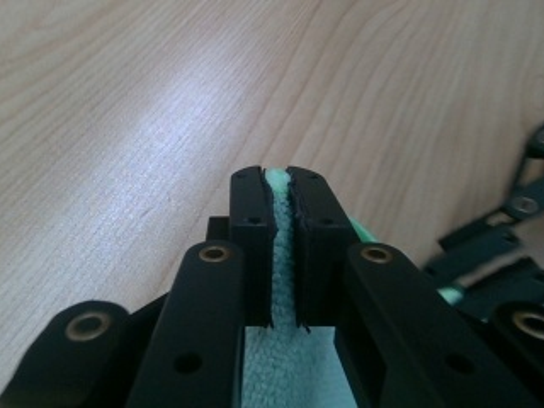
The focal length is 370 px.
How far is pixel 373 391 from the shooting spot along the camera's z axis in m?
0.068

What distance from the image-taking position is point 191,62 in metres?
0.166

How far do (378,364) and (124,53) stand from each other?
0.156 metres

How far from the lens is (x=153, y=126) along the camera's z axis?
6.00 inches

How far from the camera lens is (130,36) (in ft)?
0.529

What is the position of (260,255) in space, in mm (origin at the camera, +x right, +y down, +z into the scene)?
(-3, 12, 87)

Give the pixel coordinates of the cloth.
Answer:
(281, 255)

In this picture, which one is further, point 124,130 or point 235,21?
point 235,21

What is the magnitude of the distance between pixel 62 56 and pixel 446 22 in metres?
0.203

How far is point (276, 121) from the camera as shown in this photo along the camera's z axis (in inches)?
6.61

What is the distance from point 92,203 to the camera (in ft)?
0.452

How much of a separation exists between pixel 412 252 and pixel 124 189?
4.95 inches

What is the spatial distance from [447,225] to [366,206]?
0.041 m

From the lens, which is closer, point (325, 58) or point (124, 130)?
point (124, 130)

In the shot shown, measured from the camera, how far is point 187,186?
0.149 metres

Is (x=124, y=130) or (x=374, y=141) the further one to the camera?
(x=374, y=141)

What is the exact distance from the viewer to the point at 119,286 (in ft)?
0.434

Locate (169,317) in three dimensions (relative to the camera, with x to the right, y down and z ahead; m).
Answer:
(-0.017, 0.019, 0.060)
